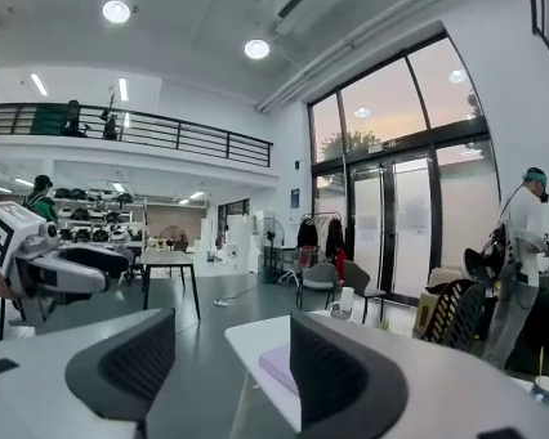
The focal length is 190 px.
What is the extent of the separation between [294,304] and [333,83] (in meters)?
4.815

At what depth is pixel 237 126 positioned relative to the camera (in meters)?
5.134

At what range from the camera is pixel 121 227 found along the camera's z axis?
128.96 inches

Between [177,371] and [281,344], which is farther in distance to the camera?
[177,371]

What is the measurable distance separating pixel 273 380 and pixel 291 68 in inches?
250.24

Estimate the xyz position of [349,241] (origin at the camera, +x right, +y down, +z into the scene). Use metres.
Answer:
(1.557, 0.445, 4.007)

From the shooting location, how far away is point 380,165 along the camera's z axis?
3.510 m

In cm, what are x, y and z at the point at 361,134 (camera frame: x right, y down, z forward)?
(186.6, -174.1, 386.0)

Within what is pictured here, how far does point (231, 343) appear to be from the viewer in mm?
648

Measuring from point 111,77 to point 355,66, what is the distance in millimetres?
5901

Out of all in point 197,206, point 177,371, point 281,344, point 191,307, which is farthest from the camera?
point 197,206

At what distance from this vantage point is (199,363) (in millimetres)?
1384

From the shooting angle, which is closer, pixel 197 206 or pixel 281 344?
pixel 281 344

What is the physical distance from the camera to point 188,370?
127.1 cm

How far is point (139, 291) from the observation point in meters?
2.840

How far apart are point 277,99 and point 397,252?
4.772m

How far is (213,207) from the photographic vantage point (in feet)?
27.684

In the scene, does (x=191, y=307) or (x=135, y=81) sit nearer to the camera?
(x=191, y=307)

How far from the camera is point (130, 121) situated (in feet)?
11.011

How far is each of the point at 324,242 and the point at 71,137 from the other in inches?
214.10

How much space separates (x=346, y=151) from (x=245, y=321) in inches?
151.29

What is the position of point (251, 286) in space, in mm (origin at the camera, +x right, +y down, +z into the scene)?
(-444, 1418, 3977)

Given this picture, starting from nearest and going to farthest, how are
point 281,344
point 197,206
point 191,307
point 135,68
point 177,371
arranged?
point 281,344
point 177,371
point 191,307
point 135,68
point 197,206
